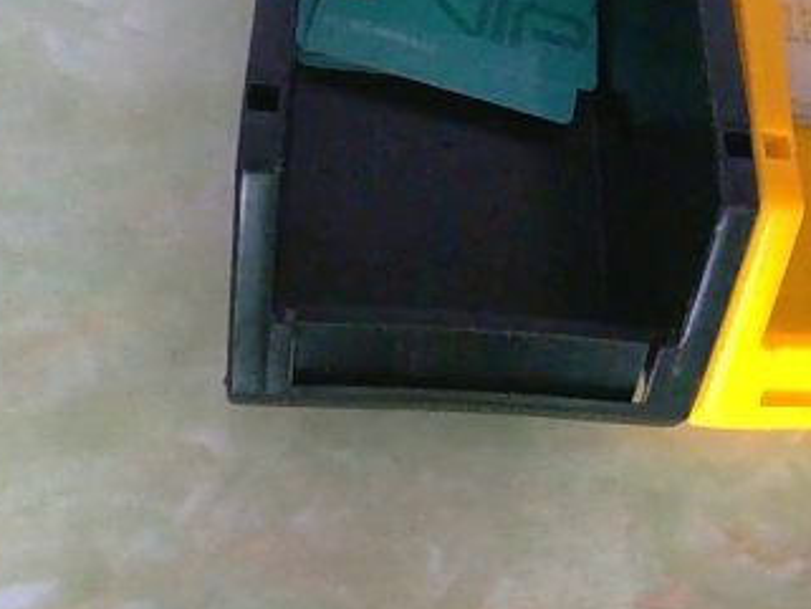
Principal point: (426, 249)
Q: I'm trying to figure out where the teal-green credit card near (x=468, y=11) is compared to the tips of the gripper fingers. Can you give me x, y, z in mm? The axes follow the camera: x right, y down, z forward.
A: (12, -106, 221)
